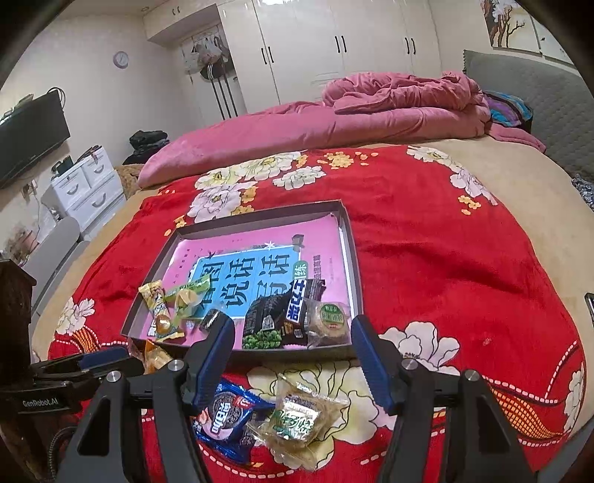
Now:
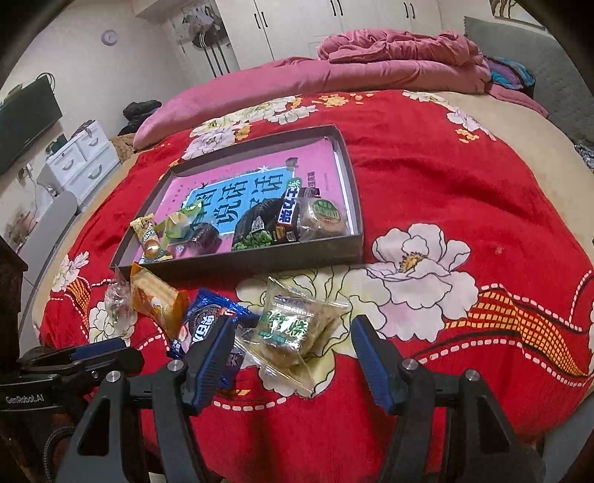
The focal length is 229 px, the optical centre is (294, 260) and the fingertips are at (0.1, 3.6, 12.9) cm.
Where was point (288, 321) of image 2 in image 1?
[297, 420]
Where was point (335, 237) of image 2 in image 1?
[339, 344]
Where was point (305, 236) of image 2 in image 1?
[312, 342]
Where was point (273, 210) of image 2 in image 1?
[282, 305]
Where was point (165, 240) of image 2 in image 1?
[176, 318]
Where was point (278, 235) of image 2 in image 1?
[286, 331]
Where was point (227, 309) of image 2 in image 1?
[242, 399]
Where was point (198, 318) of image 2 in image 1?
[216, 404]
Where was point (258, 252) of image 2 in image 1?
[269, 352]
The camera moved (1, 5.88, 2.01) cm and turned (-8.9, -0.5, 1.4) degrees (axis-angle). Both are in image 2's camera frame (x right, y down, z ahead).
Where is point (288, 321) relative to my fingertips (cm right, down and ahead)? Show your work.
Same point in image 1: (297, 420)
Lens distortion: too large to triangulate
Estimated depth ~ 13.9 cm
Right of the camera = (x - centre x) * depth / focal length = (288 - 294) * 13.9 / 229 = -0.4 cm
Down from the camera = (y - centre y) * depth / focal length = (321 - 260) * 13.9 / 229 = 3.7 cm
Offset = (right, down, depth) - fingertips = (-0.4, 3.7, 13.9) - (0.1, 3.6, 12.9) = (-0.5, 0.1, 1.0) cm
Would the fingertips close on that exact spot? maybe
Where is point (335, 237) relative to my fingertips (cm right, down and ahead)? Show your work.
Same point in image 1: (339, 344)
Lens distortion: too large to triangulate
Estimated depth ~ 16.8 cm
Right of the camera = (x - centre x) * depth / focal length = (335 - 294) * 16.8 / 229 = 3.0 cm
Down from the camera = (y - centre y) * depth / focal length = (237 - 260) * 16.8 / 229 = -1.7 cm
Offset = (right, down, depth) - fingertips = (3.0, -1.7, 16.8) - (0.1, 3.6, 12.9) = (2.9, -5.3, 3.9) cm
Would the fingertips close on that exact spot? no
